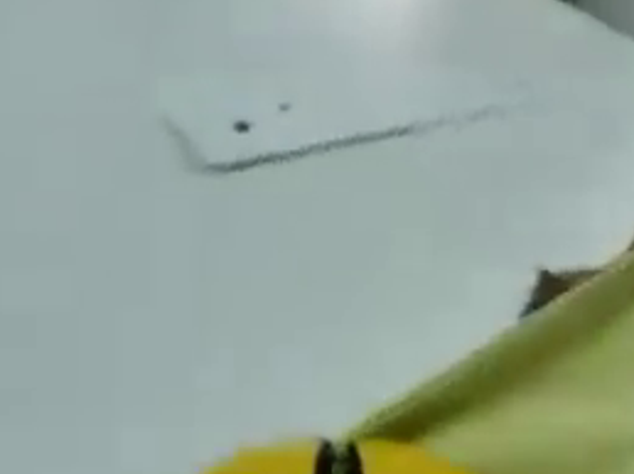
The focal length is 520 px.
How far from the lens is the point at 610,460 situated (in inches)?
5.14

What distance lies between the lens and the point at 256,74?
314 millimetres

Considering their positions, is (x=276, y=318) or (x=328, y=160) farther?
(x=328, y=160)

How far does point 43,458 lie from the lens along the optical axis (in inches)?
4.79

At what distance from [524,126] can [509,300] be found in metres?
0.173

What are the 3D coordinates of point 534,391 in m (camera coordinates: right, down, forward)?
(0.070, 0.050, 0.153)

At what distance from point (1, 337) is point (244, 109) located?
0.589 feet

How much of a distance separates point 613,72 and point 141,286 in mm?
533

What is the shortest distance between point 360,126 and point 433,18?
271mm

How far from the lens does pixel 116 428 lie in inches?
5.28

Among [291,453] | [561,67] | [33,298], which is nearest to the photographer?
[291,453]

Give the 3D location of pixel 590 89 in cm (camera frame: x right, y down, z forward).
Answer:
(25.1, -13.4, 41.8)

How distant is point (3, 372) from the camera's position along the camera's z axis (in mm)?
138

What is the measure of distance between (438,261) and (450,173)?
71 millimetres

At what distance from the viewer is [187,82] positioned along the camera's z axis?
295mm

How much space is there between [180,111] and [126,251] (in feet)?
0.357

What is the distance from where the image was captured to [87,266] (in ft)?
0.582

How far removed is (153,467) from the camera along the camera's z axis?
0.419 ft

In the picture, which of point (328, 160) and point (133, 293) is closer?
point (133, 293)

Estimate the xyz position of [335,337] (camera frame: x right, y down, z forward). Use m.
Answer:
(0.006, 0.034, 0.173)

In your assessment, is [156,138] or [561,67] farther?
[561,67]

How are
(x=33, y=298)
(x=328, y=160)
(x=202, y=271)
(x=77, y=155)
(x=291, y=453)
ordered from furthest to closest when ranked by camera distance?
(x=328, y=160) → (x=77, y=155) → (x=202, y=271) → (x=33, y=298) → (x=291, y=453)

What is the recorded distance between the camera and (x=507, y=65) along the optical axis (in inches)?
16.35
